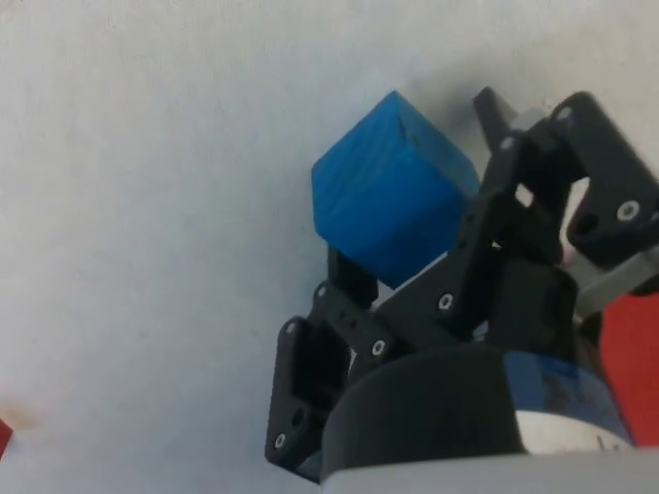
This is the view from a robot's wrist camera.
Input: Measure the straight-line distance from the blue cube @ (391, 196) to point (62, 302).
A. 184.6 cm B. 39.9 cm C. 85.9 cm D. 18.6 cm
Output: D.
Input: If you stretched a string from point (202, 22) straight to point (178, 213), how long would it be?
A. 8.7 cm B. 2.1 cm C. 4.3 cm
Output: A.
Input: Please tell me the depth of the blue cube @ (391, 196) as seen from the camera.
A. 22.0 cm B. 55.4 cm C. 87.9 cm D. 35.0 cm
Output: A.
